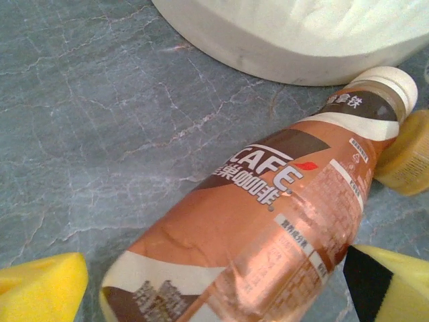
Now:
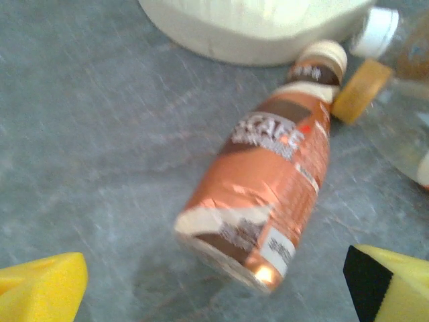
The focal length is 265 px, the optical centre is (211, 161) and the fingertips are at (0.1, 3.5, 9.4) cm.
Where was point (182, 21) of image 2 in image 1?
[207, 22]
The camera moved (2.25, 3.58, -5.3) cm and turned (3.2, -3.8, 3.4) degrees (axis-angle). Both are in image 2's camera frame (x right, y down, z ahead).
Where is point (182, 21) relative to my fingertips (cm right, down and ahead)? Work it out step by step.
In image 1: (207, 22)
Lens distortion: small
Without the rotation = (207, 22) rotated by (-3.2, 3.8, -3.4) degrees = (217, 40)
Disparity in x = 217 - 182 = 35 px
Pixels from centre = 217 - 211 = 6 px
Depth = (focal length * move right - pixels from centre * move ahead) / disparity = (265 * 2.25 - 6 * (-5.3)) / 35 = (596.25 - (-31.8)) / 35 = 628.05 / 35 = 17.9 cm
Right of the camera = (x - centre x) * depth / focal length = (182 - 211) * 17.9 / 265 = -2.0 cm
Down from the camera = (y - centre y) * depth / focal length = (21 - 161) * 17.9 / 265 = -9.5 cm
Offset = (right, down, depth) - fingertips = (-2.0, -9.5, 17.9) - (0.1, 3.5, 9.4) = (-2.1, -13.0, 8.5) cm
Between the fingers? no
